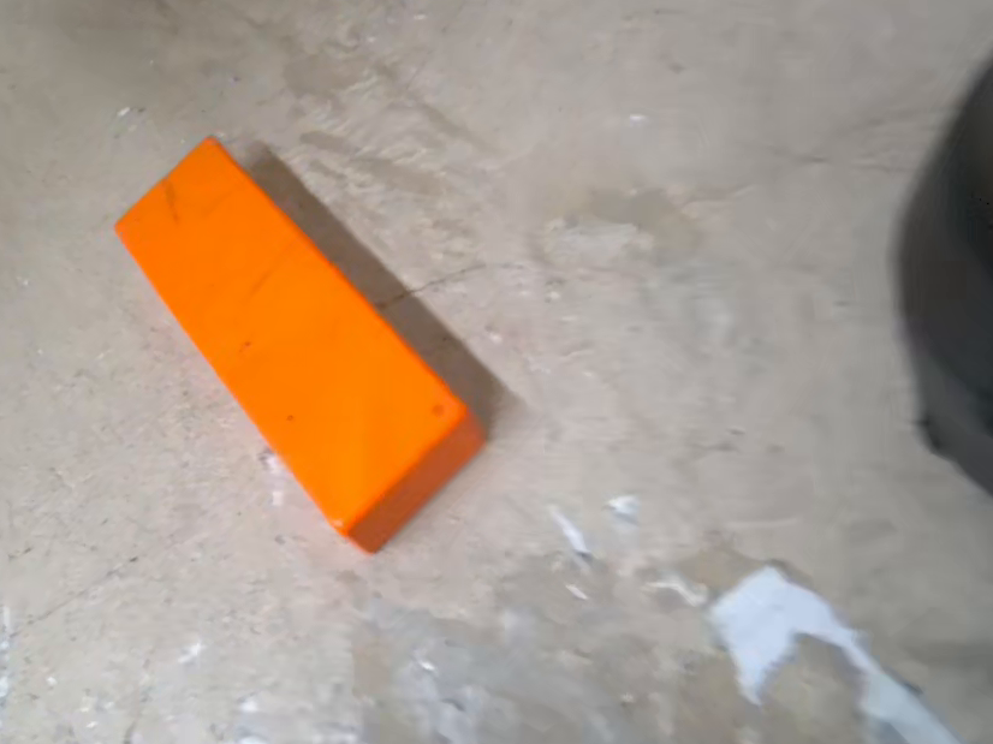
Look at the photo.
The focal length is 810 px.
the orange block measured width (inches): 1.1
